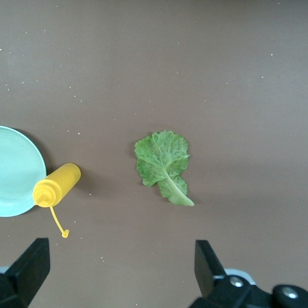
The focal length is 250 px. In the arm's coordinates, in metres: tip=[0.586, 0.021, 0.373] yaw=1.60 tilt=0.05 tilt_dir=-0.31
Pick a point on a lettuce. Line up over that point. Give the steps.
Lettuce: pixel (164, 164)
Where the gripper would land: (136, 156)
Error right in the image ≈ 0.056 m
Error up in the image ≈ -0.017 m
Image right, in the arm's axes = (cos(yaw), sin(yaw)) = (cos(1.60), sin(1.60)) = (-0.029, 1.000)
Image up, in the arm's axes = (-sin(yaw), cos(yaw)) = (-1.000, -0.029)
Move = error right × image right + error up × image up = 0.056 × (-0.029, 1.000) + (-0.017) × (-1.000, -0.029) = (0.015, 0.056) m
Target = tip + move = (0.586, 0.021) + (0.015, 0.056) = (0.601, 0.077) m
Length of the move = √(0.015² + 0.056²) = 0.058 m
Lined up before moving (within 0.02 m)? 0.058 ≥ 0.02, so no
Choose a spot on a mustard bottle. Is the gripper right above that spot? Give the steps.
Mustard bottle: pixel (56, 186)
Where the gripper would land: (136, 156)
Error right in the image ≈ -0.128 m
Error up in the image ≈ -0.027 m
Image right, in the arm's axes = (cos(yaw), sin(yaw)) = (cos(1.60), sin(1.60)) = (-0.029, 1.000)
Image up, in the arm's axes = (-sin(yaw), cos(yaw)) = (-1.000, -0.029)
Move = error right × image right + error up × image up = -0.128 × (-0.029, 1.000) + (-0.027) × (-1.000, -0.029) = (0.031, -0.127) m
Target = tip + move = (0.586, 0.021) + (0.031, -0.127) = (0.617, -0.106) m
Length of the move = √(0.031² + (-0.127)²) = 0.131 m
Lined up (within 0.02 m)? 0.131 ≥ 0.02, so no
